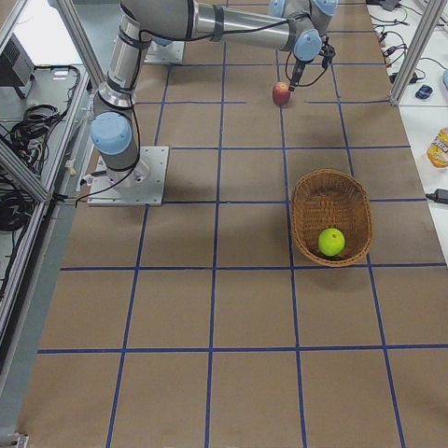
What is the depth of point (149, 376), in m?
0.91
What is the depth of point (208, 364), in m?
0.93
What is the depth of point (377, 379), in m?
0.91
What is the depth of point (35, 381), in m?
0.91
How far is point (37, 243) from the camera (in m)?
1.90
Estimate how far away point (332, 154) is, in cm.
128.2
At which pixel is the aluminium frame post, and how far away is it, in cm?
(431, 18), 110.1 cm
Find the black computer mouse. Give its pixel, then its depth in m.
(425, 91), 1.529 m
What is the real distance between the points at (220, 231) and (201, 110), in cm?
56.6
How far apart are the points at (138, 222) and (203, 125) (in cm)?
47.3
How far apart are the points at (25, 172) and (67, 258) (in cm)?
100.9
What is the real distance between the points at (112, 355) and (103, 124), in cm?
66.4
